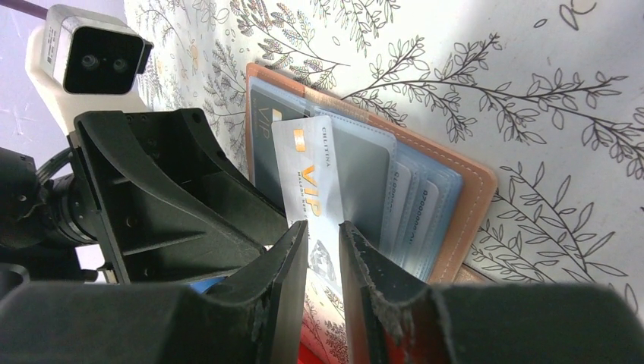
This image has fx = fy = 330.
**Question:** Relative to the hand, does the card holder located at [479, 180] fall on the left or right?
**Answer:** Looks like right.

